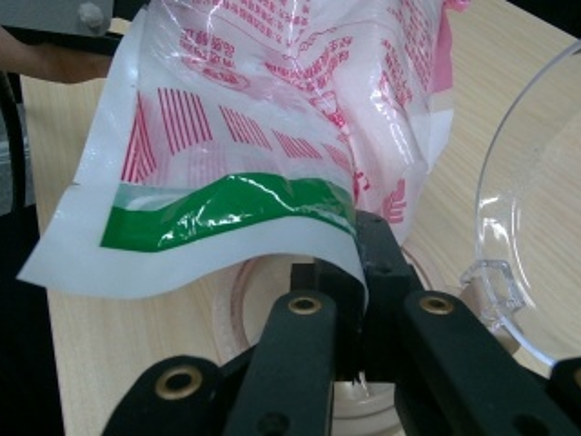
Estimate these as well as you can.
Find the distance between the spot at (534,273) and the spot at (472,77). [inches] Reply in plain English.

A straight line from the spot at (534,273) to the spot at (472,77) would be 9.5 in long.

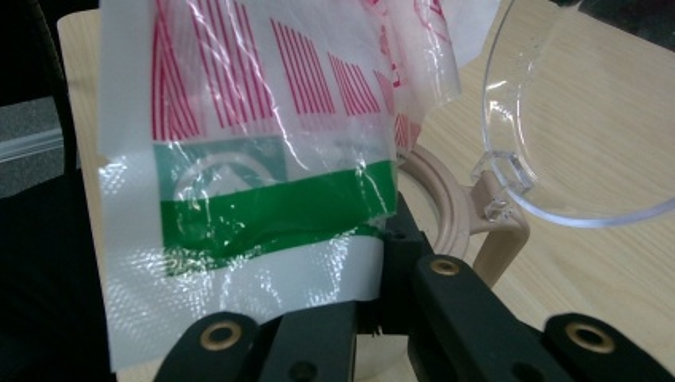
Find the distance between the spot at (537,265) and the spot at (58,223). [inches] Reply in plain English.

A straight line from the spot at (537,265) to the spot at (58,223) would be 15.1 in long.

